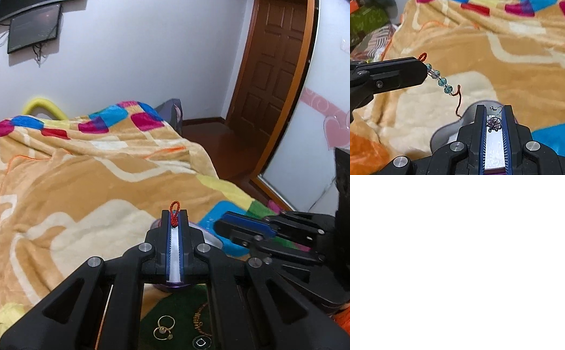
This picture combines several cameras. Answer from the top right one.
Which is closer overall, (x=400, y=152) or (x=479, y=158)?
(x=479, y=158)

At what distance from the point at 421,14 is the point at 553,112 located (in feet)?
1.904

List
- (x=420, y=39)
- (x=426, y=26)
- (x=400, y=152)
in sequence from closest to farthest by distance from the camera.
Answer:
1. (x=400, y=152)
2. (x=420, y=39)
3. (x=426, y=26)

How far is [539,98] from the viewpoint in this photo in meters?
0.227

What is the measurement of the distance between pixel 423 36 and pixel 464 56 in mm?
261

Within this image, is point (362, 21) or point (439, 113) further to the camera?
point (362, 21)

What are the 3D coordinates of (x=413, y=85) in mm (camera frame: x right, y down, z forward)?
(-32, -1, 129)

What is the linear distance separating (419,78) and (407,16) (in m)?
0.637

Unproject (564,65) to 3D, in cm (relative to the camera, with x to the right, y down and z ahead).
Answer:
(18.3, -3.5, 27.0)

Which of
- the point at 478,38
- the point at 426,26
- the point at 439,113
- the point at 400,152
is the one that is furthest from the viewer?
the point at 426,26

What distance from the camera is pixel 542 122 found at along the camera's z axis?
20.2cm

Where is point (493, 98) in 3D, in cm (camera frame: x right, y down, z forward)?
(5.2, 1.6, 25.9)

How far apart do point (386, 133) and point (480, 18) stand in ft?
1.466

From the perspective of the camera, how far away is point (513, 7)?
625 mm

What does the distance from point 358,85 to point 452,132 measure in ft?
0.439

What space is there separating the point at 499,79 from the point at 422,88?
13.6 centimetres

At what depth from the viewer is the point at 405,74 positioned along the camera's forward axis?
0.120 metres

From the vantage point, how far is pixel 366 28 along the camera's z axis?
1.499 meters

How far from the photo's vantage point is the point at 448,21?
58.0 centimetres

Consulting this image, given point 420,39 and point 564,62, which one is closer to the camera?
point 564,62

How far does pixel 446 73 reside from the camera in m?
0.318

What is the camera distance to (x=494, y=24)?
0.524 m

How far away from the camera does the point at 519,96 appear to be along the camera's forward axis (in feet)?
0.794
